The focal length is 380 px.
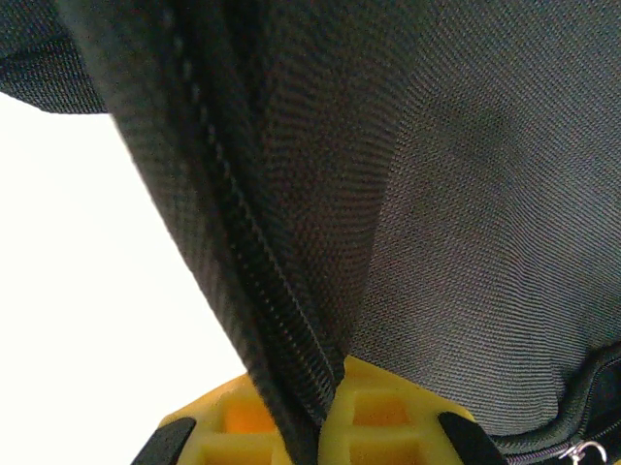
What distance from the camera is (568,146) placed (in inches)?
4.95

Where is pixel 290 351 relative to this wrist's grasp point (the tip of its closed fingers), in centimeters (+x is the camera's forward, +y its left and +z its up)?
(-2.8, 0.5, 1.4)

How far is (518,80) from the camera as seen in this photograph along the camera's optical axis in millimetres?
115

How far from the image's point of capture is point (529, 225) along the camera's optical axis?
0.134 metres

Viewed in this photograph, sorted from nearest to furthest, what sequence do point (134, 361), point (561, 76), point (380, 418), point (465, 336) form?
point (380, 418) → point (561, 76) → point (465, 336) → point (134, 361)

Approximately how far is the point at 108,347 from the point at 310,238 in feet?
0.401

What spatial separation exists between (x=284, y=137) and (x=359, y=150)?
2.8 cm

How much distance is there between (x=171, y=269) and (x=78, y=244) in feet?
0.111

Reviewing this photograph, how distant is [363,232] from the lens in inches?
4.07

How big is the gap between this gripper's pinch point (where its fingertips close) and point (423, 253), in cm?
5.6

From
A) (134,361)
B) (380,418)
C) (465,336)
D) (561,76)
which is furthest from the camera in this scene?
(134,361)

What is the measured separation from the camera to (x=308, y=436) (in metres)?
0.062

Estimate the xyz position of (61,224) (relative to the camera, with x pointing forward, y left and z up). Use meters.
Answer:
(0.131, 0.086, 0.002)

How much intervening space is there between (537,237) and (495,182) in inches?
1.17

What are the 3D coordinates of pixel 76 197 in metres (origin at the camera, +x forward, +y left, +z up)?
(0.129, 0.080, 0.011)

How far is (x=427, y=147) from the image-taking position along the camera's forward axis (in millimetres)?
118

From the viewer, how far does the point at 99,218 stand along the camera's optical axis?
0.441ft

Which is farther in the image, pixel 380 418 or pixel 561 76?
pixel 561 76

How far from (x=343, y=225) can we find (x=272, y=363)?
0.040m

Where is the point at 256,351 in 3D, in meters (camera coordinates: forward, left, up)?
(0.060, 0.009, -0.019)

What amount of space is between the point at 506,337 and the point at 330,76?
117 mm

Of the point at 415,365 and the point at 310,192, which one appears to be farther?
the point at 415,365

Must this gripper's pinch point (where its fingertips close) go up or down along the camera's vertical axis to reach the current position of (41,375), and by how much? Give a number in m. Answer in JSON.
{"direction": "down", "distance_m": 0.024}

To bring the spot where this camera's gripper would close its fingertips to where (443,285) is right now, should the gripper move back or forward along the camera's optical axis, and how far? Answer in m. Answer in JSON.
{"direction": "forward", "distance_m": 0.038}

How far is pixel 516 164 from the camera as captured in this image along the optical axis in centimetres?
12.5

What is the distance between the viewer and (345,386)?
0.074 metres
